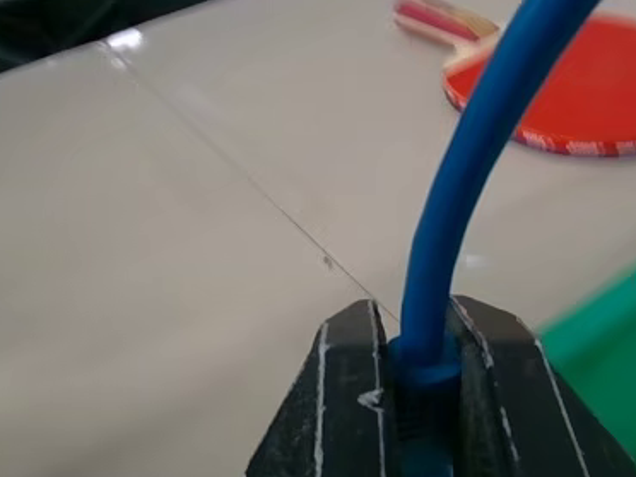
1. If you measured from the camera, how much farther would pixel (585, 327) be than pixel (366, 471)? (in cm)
11.2 centimeters.
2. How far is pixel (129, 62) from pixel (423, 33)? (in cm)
24.8 centimeters.
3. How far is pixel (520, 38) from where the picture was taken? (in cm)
6.5 centimeters.
